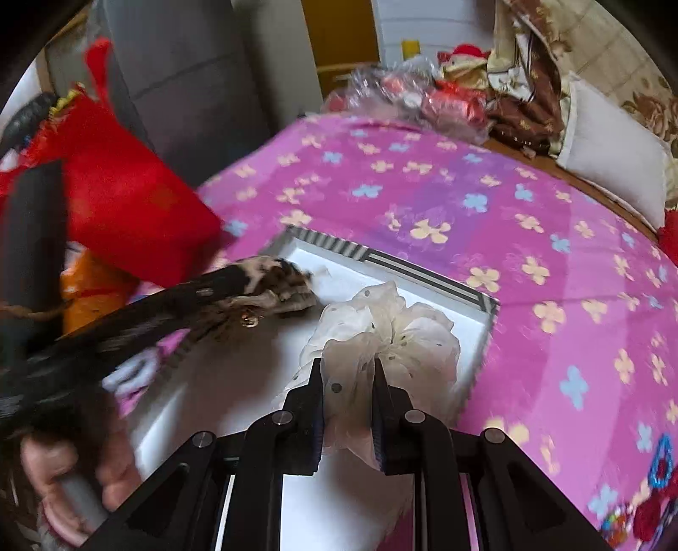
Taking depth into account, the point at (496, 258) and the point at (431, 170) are 8.3 inches apart.
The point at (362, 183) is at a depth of 14.7 inches.
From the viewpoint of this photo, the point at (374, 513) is 5.5 inches away.
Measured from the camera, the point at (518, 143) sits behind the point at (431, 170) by 3.6 inches.
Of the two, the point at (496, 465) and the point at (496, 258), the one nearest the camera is the point at (496, 465).
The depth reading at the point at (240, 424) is 7.5 inches.
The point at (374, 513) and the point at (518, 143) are 30.8 inches apart.
